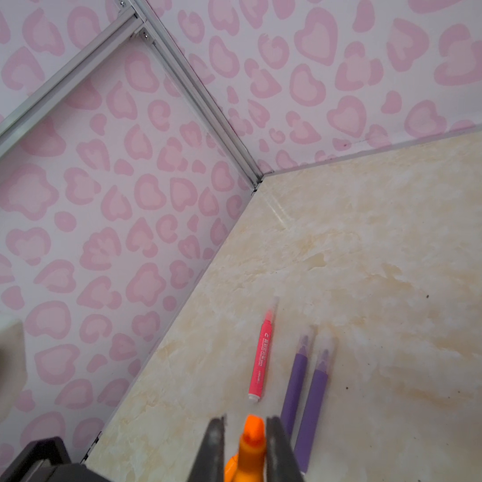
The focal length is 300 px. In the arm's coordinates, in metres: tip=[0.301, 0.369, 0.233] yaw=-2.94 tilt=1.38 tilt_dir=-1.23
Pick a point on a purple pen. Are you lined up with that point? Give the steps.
Purple pen: pixel (299, 365)
Going straight down, the gripper lands: below the picture
Gap right in the picture ≈ -0.069 m
Gap up in the picture ≈ 0.156 m
Picture right, in the arm's axes = (cos(yaw), sin(yaw)) = (cos(-2.94), sin(-2.94)) = (-0.980, -0.200)
Picture up, in the arm's axes = (-sin(yaw), cos(yaw)) = (0.200, -0.980)
Move = gap right * picture right + gap up * picture up = -0.069 * (-0.980, -0.200) + 0.156 * (0.200, -0.980) = (0.099, -0.139) m
Target = tip + move = (0.301, 0.369) + (0.099, -0.139) = (0.400, 0.230) m
Length of the move = sqrt(0.099^2 + (-0.139)^2) = 0.171 m
Lined up (within 0.02 m)? 0.171 >= 0.02, so no
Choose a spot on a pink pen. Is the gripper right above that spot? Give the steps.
Pink pen: pixel (264, 345)
Going straight down, the gripper lands: below the picture
Gap right in the picture ≈ -0.115 m
Gap up in the picture ≈ 0.202 m
Picture right, in the arm's axes = (cos(yaw), sin(yaw)) = (cos(-2.94), sin(-2.94)) = (-0.980, -0.200)
Picture up, in the arm's axes = (-sin(yaw), cos(yaw)) = (0.200, -0.980)
Move = gap right * picture right + gap up * picture up = -0.115 * (-0.980, -0.200) + 0.202 * (0.200, -0.980) = (0.153, -0.175) m
Target = tip + move = (0.301, 0.369) + (0.153, -0.175) = (0.454, 0.194) m
Length of the move = sqrt(0.153^2 + (-0.175)^2) = 0.232 m
Lined up (within 0.02 m)? 0.232 >= 0.02, so no
